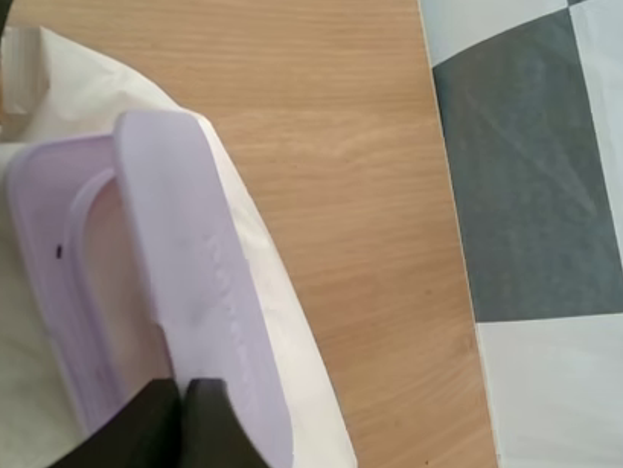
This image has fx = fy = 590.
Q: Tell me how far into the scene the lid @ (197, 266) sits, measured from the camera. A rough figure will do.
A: Roughly 0.12 metres.
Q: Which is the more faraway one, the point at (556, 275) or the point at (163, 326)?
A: The point at (556, 275).
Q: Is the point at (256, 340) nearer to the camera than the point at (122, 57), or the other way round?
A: The point at (256, 340).
